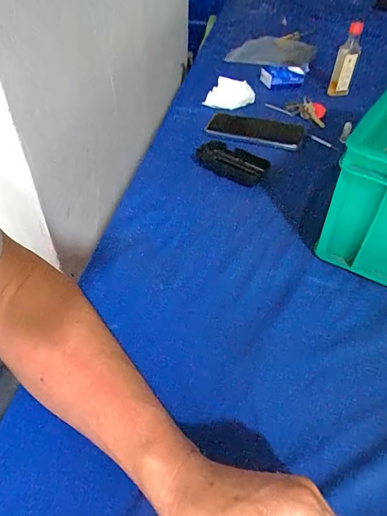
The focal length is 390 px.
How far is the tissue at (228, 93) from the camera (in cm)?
73.0
